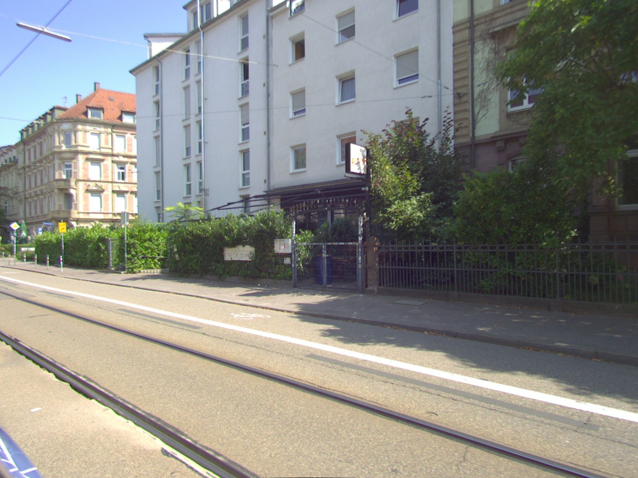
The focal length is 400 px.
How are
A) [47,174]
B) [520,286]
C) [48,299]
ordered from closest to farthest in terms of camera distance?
[520,286] → [48,299] → [47,174]

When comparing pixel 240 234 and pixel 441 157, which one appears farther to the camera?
pixel 240 234

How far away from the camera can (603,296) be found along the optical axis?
29.3 ft

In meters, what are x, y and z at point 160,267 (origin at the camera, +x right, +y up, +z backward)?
(-8.65, -1.48, -21.61)

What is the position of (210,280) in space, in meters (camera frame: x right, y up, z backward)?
(-4.37, -1.62, -16.02)

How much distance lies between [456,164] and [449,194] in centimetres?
109

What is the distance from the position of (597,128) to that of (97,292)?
1455 centimetres

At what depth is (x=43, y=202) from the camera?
49.5m

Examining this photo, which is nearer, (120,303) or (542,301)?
(542,301)

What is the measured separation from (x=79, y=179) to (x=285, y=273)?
42.8 metres

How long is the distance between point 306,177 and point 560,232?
13.7 meters

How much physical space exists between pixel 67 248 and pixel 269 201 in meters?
16.8

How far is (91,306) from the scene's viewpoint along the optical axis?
9769 millimetres

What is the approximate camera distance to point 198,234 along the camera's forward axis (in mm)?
16026

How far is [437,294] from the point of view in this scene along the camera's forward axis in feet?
32.6

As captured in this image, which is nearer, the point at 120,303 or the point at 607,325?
the point at 607,325

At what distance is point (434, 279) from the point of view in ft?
37.1

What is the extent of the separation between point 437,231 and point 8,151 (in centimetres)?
7238

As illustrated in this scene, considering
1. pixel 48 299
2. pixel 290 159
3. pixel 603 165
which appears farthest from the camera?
pixel 290 159

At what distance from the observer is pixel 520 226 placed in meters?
9.62

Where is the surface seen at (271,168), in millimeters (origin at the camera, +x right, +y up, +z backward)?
(-2674, 3845, -22267)

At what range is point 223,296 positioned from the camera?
40.4 feet

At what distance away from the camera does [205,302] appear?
1142 centimetres
